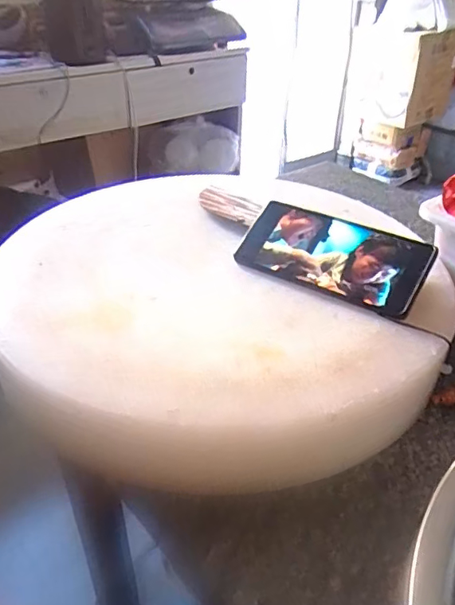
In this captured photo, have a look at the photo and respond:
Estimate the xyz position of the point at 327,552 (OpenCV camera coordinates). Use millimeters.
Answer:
(64, 159, 327)

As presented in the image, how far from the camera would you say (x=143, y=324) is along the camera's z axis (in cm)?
41.0

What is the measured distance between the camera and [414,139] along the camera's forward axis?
2.642m

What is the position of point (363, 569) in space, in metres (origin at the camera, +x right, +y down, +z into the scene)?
(0.084, 0.166, 0.318)

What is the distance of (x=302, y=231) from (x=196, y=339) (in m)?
0.155

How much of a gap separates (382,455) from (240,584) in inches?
5.74

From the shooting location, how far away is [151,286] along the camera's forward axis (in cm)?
44.9

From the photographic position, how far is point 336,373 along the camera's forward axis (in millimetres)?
365

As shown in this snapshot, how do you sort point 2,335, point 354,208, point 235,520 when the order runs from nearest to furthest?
point 235,520, point 2,335, point 354,208

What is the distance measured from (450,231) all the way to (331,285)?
0.134m

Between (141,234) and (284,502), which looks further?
(141,234)

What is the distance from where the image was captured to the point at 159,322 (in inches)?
16.10

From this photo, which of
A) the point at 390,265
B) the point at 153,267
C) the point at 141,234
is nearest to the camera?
the point at 390,265

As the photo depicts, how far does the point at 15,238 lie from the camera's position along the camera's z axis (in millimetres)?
532

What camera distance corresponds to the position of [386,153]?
2.657 metres

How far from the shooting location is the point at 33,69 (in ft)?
4.496

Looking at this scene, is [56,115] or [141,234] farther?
[56,115]

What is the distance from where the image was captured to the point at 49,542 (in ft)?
3.504

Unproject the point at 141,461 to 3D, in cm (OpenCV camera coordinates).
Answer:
(-5.7, 10.6, 34.8)

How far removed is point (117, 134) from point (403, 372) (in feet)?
4.642

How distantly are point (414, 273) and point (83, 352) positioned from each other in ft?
0.874

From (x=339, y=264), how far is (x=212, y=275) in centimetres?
11.0

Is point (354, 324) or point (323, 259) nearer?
point (354, 324)
